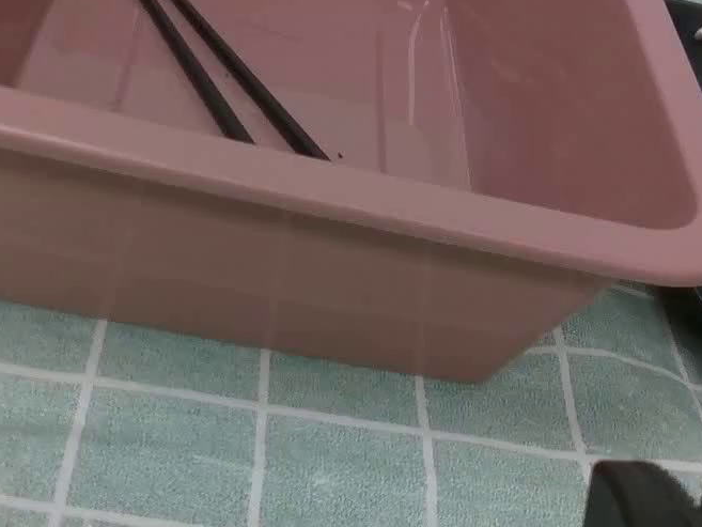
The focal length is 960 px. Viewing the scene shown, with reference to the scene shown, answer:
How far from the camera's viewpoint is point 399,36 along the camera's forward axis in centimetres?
42.8

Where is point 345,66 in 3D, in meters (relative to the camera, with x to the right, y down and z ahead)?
(-0.002, -0.081, 0.400)

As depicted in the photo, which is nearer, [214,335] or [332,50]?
[214,335]

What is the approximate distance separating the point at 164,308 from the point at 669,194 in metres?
0.137

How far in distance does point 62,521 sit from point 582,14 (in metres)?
0.231

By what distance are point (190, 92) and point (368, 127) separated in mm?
69

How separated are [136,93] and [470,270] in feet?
0.550

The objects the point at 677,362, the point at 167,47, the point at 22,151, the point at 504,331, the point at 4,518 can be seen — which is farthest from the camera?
the point at 167,47

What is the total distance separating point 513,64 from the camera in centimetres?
37.2

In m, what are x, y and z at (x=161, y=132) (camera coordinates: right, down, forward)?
(-0.040, -0.028, 0.201)

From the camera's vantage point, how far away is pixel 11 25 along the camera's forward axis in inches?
12.90

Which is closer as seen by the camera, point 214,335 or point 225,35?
point 214,335

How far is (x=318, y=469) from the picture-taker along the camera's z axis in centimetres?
25.8

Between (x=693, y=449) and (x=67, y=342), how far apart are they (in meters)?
0.190

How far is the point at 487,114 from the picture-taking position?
0.380m

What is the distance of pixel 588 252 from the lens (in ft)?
0.714

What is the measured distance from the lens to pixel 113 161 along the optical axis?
0.195 metres

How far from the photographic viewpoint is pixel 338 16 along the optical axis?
42.7cm

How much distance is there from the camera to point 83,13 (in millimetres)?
374

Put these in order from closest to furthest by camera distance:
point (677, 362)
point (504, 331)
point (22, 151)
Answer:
point (22, 151) < point (504, 331) < point (677, 362)

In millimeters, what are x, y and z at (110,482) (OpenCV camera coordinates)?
(-60, 55, 237)

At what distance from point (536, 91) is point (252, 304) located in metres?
0.147

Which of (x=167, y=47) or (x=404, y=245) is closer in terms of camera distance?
(x=404, y=245)
